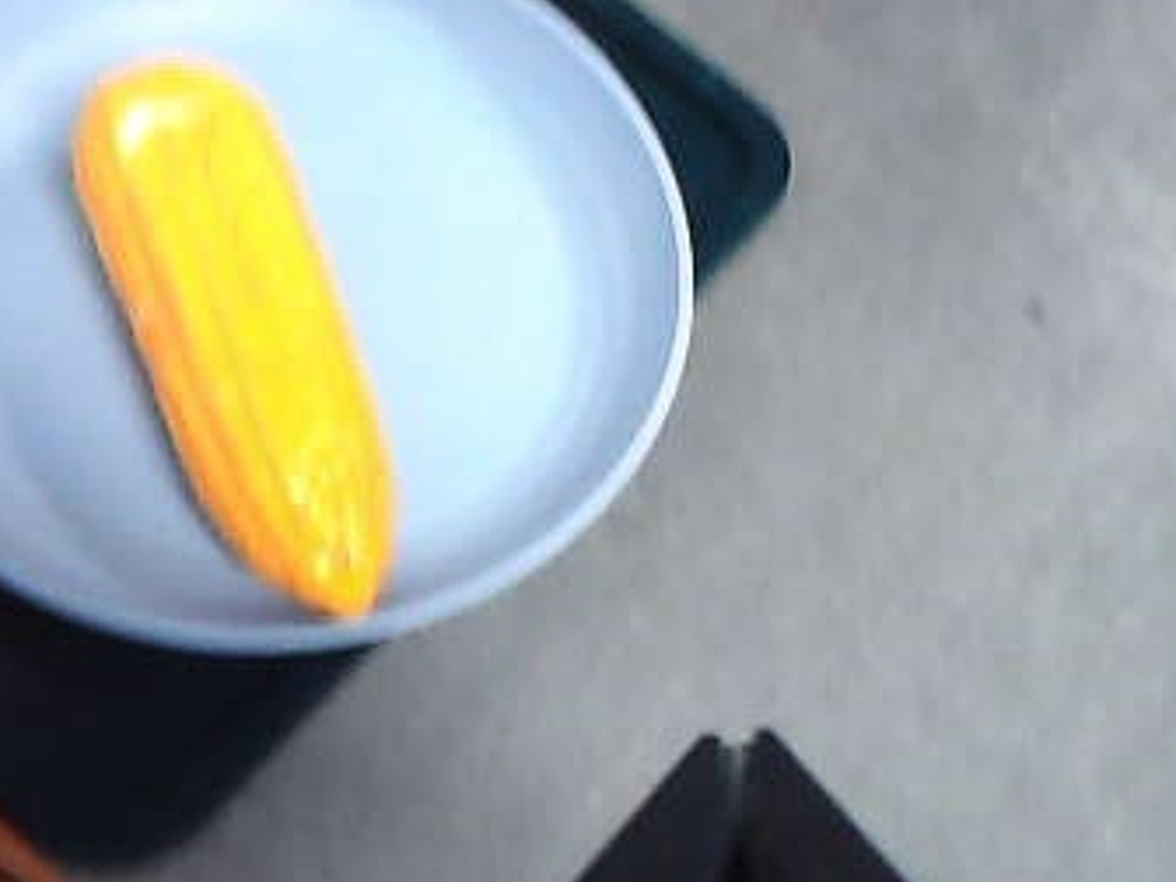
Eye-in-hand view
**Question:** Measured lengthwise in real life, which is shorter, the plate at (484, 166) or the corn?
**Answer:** The corn

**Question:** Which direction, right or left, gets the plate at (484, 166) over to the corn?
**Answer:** Left

